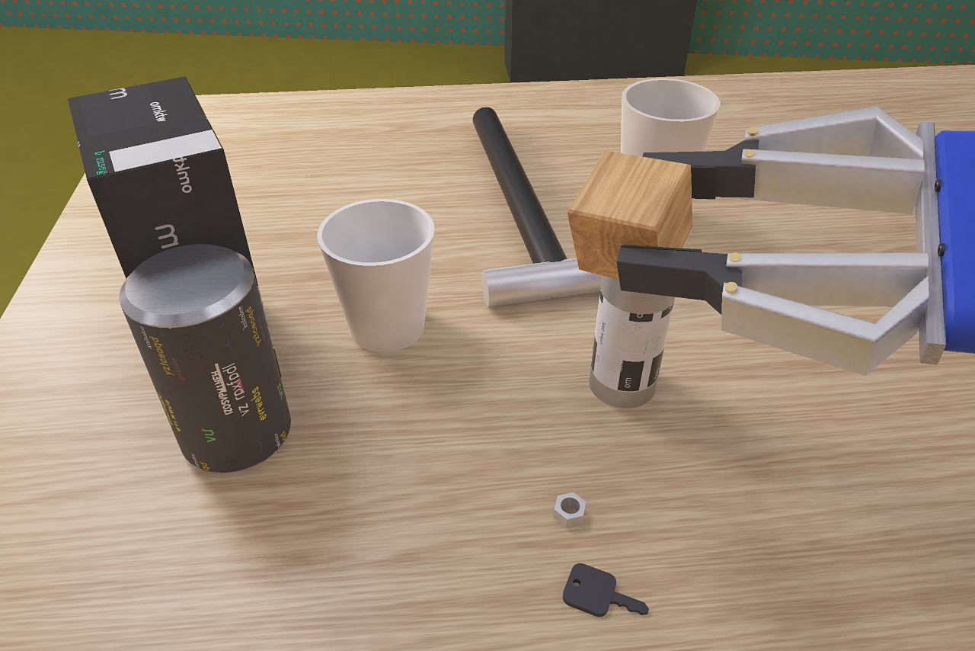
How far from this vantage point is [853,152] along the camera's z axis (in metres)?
0.345

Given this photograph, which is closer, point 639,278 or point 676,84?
point 639,278

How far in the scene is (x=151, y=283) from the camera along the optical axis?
384mm

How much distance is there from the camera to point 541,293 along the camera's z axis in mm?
551

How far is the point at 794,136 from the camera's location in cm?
33.9

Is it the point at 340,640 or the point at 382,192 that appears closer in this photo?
the point at 340,640

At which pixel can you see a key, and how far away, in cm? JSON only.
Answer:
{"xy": [596, 592], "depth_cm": 38.8}

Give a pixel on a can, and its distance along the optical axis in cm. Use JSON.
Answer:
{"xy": [209, 354], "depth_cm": 38.3}

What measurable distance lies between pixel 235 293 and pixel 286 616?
0.534 feet

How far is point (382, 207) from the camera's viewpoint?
1.694ft

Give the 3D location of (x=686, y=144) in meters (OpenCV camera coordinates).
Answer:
(0.146, -0.132, 0.560)

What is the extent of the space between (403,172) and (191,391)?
0.361m

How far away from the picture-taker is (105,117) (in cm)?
41.9

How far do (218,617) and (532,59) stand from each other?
2551 mm

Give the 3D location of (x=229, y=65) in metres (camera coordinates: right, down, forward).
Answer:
(-0.965, -0.973, 2.858)

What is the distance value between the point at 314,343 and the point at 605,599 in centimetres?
26.3

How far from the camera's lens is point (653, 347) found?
1.487 feet

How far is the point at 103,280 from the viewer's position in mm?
583

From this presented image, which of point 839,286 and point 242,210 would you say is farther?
point 242,210
